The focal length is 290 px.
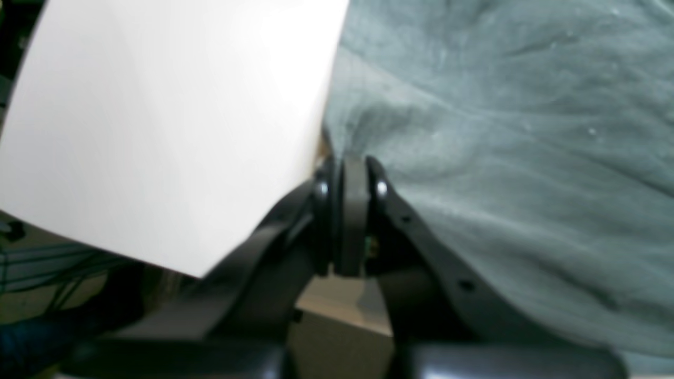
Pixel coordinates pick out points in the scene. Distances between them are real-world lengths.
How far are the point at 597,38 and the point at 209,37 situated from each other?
0.247 metres

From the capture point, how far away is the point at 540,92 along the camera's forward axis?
179 mm

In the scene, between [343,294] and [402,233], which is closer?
[402,233]

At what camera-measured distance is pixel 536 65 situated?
0.179 meters

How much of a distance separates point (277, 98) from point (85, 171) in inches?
5.13

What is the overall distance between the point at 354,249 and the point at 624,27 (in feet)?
0.741

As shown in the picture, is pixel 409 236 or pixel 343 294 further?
pixel 343 294

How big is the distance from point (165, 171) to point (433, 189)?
165mm

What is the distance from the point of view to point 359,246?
0.098 m

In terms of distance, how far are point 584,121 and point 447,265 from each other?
178mm

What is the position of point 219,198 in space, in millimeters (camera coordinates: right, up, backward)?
(-75, -4, -175)

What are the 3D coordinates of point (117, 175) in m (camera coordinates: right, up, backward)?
(-0.142, 0.011, -0.179)

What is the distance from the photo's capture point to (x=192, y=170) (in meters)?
0.177

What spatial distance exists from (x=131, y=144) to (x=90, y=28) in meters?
0.088

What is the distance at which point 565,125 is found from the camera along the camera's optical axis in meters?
0.176

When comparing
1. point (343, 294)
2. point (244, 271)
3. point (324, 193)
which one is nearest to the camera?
point (244, 271)

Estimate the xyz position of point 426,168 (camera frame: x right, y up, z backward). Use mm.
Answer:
(50, 14, -169)

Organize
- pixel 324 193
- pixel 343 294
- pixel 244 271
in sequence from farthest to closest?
1. pixel 343 294
2. pixel 324 193
3. pixel 244 271

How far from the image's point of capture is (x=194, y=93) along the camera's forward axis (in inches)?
7.15

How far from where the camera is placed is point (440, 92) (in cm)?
17.8

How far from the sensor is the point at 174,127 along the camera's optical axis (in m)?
0.180

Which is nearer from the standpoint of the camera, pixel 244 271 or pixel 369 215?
pixel 244 271

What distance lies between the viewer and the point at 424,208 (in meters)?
0.165
